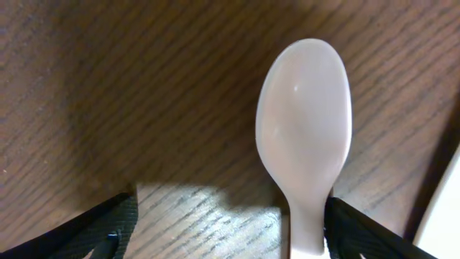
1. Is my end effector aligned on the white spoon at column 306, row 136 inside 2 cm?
No.
